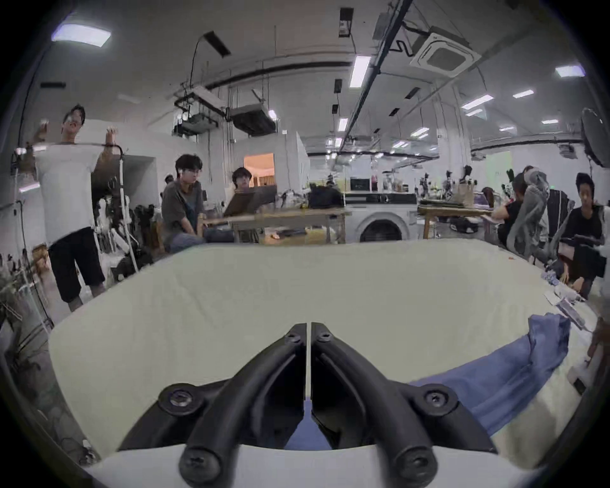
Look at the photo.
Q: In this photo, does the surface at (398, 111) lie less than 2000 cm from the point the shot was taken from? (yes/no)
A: Yes.
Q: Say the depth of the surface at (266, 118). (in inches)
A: Estimated at 173.3 in.
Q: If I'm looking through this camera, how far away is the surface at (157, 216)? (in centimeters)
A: 329.1 cm from the camera.
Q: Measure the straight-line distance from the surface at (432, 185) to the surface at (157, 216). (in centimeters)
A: I'd say 828.6 cm.
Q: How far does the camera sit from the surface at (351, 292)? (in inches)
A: Somewhere near 19.3 in.
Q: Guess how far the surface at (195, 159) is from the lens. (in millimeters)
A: It's 1241 mm away.
